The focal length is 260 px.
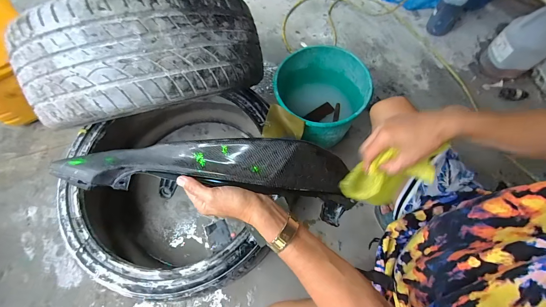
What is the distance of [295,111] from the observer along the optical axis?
3.512 feet

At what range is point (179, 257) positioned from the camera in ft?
2.749

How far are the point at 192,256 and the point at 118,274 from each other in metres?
0.255

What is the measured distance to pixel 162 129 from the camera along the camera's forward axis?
0.995m

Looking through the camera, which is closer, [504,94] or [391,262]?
[391,262]

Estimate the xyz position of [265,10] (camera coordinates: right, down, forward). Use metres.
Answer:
(-0.033, -0.654, 1.206)

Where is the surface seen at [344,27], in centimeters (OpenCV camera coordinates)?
(30.9, -54.7, 114.2)

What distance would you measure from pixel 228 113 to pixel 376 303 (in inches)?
31.40

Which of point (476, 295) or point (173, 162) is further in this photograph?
point (173, 162)

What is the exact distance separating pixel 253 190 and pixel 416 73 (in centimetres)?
95.7

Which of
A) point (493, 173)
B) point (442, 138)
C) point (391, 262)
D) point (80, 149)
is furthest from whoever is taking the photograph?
point (493, 173)

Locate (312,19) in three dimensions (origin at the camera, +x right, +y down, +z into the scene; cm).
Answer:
(17.6, -59.3, 116.5)

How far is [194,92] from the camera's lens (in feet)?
1.826

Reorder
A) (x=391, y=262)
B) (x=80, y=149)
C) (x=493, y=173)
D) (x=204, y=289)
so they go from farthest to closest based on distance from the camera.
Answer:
1. (x=493, y=173)
2. (x=80, y=149)
3. (x=204, y=289)
4. (x=391, y=262)

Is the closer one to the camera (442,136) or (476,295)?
(476,295)

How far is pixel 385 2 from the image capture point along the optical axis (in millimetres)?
1169

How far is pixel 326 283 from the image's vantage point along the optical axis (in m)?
0.352

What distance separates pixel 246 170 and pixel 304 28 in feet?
3.179

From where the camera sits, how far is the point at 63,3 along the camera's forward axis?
463 mm

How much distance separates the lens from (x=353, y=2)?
1.181 m

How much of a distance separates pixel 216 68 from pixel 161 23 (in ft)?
0.428

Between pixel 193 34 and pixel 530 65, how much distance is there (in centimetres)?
112.3

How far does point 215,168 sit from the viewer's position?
1.276ft
